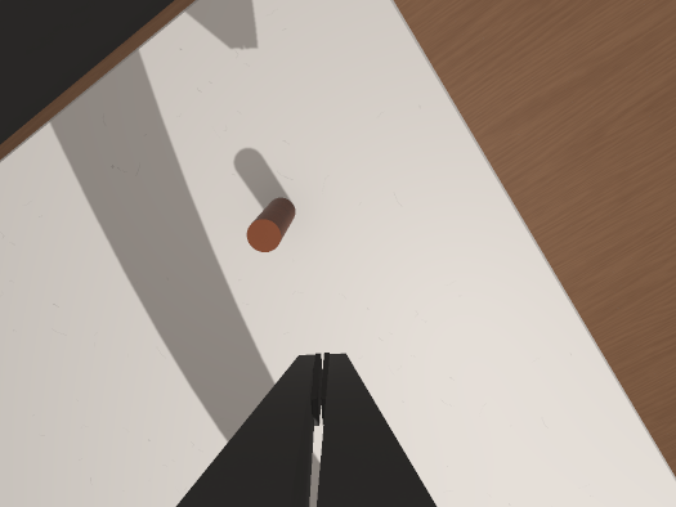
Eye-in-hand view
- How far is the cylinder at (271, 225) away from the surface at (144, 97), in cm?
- 14.4 cm or so.
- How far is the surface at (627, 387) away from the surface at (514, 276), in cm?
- 139.8 cm or so.
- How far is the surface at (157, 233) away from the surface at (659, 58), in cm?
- 133.3 cm or so.
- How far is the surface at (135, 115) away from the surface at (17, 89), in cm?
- 98.9 cm or so.
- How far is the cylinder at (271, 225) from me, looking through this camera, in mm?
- Looks like 284 mm.
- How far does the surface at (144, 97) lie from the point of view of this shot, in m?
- Around 0.327 m.
